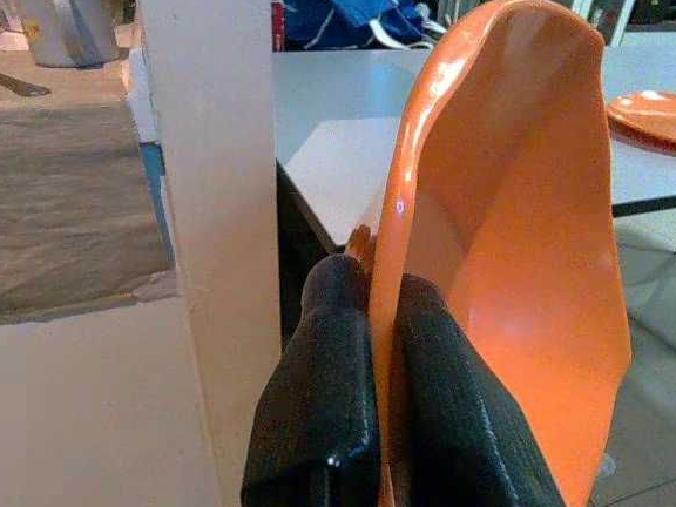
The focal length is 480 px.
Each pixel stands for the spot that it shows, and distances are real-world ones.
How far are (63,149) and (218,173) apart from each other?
0.116 meters

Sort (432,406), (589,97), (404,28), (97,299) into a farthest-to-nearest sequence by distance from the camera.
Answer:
(404,28), (97,299), (589,97), (432,406)

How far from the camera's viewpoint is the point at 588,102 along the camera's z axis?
164 millimetres

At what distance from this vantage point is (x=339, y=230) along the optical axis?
1.148ft

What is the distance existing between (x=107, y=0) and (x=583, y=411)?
497mm

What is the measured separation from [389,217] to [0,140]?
366 mm

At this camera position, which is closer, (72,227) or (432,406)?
(432,406)

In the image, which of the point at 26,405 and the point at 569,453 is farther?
the point at 26,405

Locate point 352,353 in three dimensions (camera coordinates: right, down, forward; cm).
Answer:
(0.2, 1.4, 6.7)

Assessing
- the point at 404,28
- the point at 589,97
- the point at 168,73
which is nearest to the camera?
the point at 589,97

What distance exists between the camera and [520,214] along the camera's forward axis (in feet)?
0.644

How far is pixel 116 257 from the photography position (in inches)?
16.35

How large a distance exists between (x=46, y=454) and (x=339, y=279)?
601 millimetres

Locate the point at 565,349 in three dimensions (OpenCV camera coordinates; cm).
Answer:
(9.9, 4.2, 20.9)

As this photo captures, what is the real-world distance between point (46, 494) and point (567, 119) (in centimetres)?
68.1

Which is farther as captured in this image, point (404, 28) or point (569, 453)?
point (404, 28)

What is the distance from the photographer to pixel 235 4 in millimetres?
330

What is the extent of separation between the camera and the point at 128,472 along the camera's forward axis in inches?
23.21

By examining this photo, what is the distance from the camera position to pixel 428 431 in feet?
0.199

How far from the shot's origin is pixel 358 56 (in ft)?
2.957

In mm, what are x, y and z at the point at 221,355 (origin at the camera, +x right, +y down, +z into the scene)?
(-127, 111, 516)

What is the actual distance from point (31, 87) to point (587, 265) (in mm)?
395

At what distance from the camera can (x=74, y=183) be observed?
1.204 feet
